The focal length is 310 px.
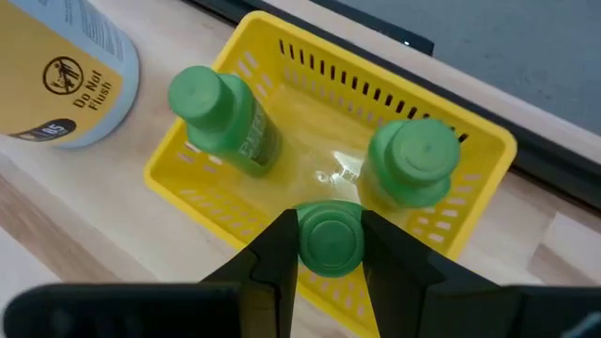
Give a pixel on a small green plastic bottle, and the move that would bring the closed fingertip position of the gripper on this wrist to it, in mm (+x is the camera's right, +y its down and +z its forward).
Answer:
(330, 234), offset (-1, 1, -16)

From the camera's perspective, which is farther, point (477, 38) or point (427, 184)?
point (477, 38)

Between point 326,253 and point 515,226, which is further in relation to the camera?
point 515,226

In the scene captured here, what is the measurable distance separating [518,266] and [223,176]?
0.620 feet

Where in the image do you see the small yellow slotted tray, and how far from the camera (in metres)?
(470, 136), 0.153 metres

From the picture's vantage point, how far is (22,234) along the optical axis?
23.1 centimetres

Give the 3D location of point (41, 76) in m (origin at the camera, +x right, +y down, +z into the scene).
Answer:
(-0.145, -0.053, 0.170)

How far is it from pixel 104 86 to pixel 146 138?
43 millimetres

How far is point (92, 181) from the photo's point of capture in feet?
0.754

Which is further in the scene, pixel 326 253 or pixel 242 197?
pixel 242 197

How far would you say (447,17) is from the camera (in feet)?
3.521

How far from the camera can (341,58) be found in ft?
0.526

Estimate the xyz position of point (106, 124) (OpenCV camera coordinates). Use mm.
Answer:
(-142, -34, 222)

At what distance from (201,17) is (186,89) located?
0.158m

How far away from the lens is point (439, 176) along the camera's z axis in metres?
0.101

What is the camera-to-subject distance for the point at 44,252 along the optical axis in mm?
226

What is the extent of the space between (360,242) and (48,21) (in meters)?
0.198

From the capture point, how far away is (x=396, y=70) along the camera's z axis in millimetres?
194

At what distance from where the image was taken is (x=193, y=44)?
0.236 meters
